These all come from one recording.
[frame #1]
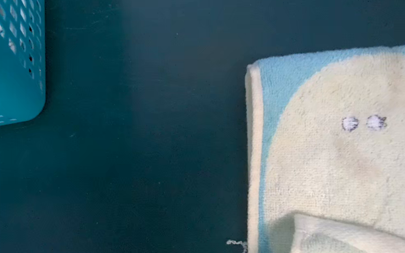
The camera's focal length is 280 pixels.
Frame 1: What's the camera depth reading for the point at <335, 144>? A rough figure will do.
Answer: 19 cm.
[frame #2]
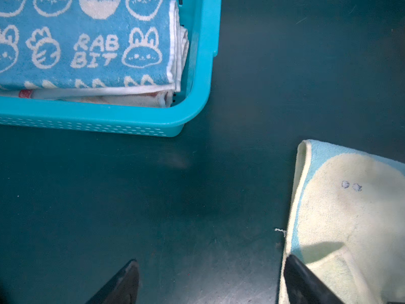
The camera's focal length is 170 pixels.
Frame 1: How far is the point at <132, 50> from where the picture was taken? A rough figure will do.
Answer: 22 cm.
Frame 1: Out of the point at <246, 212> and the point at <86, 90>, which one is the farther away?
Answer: The point at <86, 90>.
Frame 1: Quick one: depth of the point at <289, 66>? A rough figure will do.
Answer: 20 cm.
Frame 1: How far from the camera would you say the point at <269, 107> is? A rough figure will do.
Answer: 19 cm.
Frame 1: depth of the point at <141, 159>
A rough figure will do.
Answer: 19 cm.
